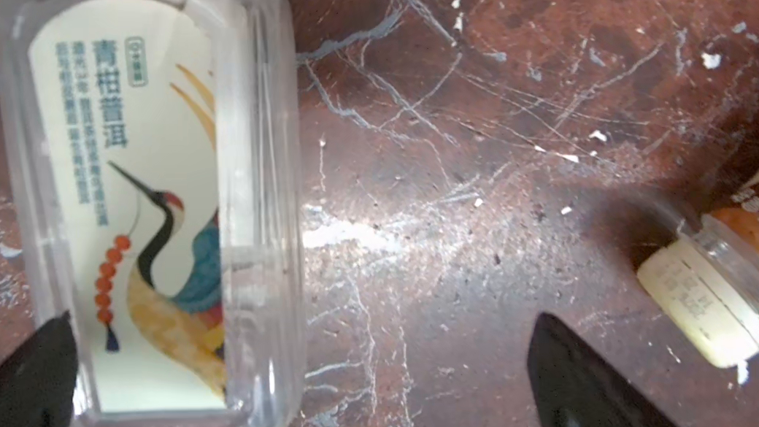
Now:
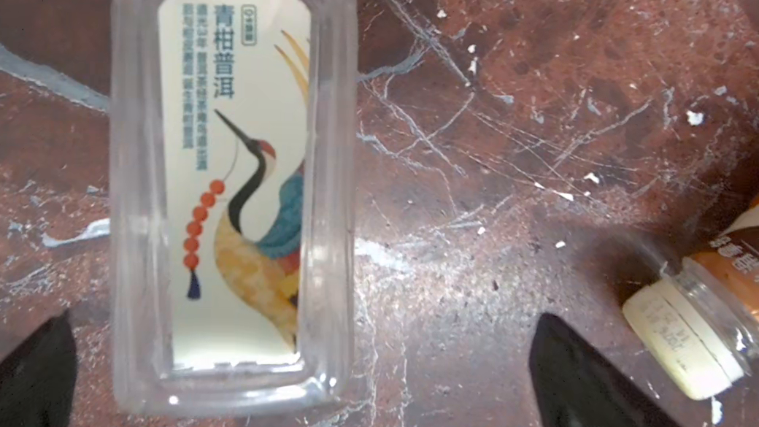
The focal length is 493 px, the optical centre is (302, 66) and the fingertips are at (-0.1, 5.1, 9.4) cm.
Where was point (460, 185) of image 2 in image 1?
[452, 155]
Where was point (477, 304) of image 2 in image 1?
[479, 281]
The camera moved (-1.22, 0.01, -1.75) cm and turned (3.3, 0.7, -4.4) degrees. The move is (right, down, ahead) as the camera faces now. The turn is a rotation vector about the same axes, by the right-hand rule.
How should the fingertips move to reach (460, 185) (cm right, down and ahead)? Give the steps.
In image 1: (452, 155)
Lens distortion: small
Without the rotation = (452, 155) rotated by (-3.3, -0.7, 4.4) degrees = (439, 195)
Shift in x = 439 - 460 = -21 px
Pixels from centre = 439 - 302 = 137 px
Depth = (focal length × move right - pixels from centre × move ahead) / shift = (493 × (-1.22) - 137 × (-1.75)) / (-21) = (-601.46 - (-239.75)) / (-21) = -361.71 / (-21) = 17.2 cm
Right of the camera ≈ 5.5 cm
Down from the camera ≈ 3.9 cm
From the fingertips = (right, down, depth) - fingertips = (5.5, 3.9, 17.2) - (-0.1, 5.1, 9.4) = (5.6, -1.2, 7.8) cm
Between the fingers? no
